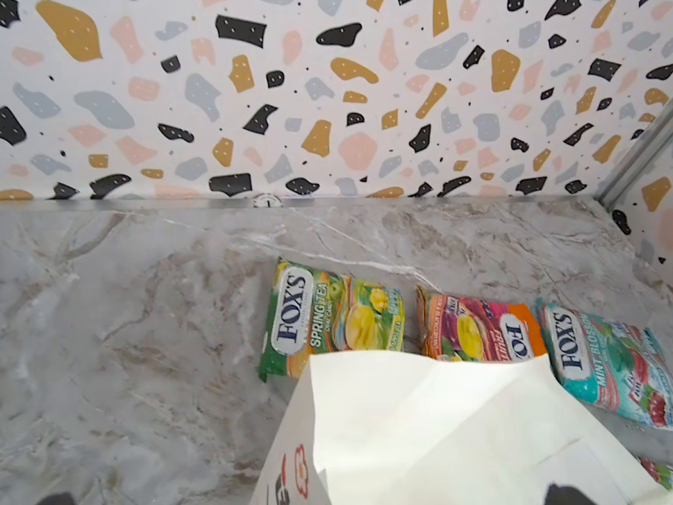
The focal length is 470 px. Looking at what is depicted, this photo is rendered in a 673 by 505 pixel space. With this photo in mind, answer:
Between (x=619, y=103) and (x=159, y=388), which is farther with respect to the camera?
(x=619, y=103)

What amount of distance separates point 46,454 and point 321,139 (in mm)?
436

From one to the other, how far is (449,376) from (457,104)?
0.449 meters

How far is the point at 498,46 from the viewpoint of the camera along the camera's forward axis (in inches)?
23.09

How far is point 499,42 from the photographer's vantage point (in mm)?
583

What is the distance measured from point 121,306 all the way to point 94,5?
26.9 centimetres

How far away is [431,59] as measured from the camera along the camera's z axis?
57.2cm

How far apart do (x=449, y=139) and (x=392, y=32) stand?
19.3 centimetres

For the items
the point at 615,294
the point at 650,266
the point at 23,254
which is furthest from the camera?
the point at 650,266

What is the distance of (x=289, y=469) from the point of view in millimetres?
219

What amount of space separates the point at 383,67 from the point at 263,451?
16.51 inches

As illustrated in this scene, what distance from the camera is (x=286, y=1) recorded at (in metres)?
0.471

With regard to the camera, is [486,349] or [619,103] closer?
[486,349]

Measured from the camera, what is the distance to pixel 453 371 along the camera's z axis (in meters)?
0.272

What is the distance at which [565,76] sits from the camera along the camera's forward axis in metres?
0.652

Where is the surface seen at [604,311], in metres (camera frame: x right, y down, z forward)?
(0.363, 0.076, 0.651)

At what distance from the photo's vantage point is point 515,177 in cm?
77.6

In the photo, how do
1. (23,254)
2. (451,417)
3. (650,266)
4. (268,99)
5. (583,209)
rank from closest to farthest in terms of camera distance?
(451,417) < (23,254) < (268,99) < (650,266) < (583,209)

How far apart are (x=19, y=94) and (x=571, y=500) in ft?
1.808

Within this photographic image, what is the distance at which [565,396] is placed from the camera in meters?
0.285

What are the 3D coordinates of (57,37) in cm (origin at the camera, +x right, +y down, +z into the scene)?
(-26.5, -19.0, 42.9)

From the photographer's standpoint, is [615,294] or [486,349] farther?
[615,294]

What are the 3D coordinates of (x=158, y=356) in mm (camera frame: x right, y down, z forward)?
(-174, 95, 443)
